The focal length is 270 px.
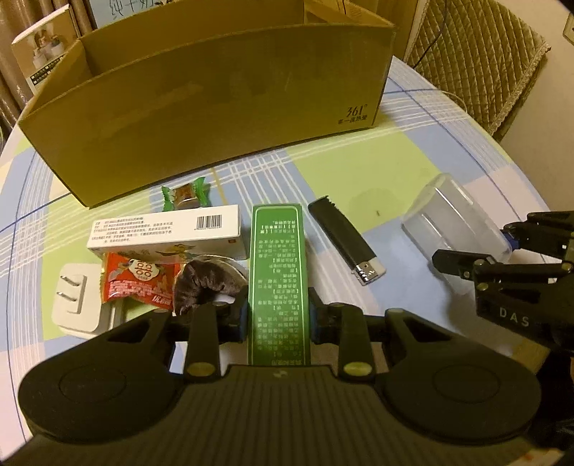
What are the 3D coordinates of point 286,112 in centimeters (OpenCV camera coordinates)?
(0.6, -10.6, 23.1)

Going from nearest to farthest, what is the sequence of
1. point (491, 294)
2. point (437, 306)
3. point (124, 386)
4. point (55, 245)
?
point (124, 386)
point (491, 294)
point (437, 306)
point (55, 245)

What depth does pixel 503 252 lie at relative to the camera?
0.141 metres

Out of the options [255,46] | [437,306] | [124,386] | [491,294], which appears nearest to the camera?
[124,386]

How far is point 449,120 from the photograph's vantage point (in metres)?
0.311

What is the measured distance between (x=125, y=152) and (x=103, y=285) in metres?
0.115

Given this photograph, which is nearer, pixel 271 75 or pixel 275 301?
pixel 275 301

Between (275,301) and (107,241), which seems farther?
(107,241)

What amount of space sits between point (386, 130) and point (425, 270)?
17.8 centimetres

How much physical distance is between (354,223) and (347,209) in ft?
0.050

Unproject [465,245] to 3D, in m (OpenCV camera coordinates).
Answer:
(0.136, 0.013, 0.162)

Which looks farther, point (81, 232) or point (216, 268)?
point (81, 232)

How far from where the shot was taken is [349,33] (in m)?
0.172

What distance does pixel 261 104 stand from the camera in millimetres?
215

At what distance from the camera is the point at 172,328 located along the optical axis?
0.292 ft

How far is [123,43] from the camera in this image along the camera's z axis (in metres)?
0.259

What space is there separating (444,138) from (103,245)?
15.44 inches

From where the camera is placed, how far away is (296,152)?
26.9cm

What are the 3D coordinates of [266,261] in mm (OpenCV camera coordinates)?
(-7, 18, 140)

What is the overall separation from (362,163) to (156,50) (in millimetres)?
325

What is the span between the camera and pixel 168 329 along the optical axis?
85mm

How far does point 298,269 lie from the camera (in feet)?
0.453

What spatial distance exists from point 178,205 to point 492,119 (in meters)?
0.837
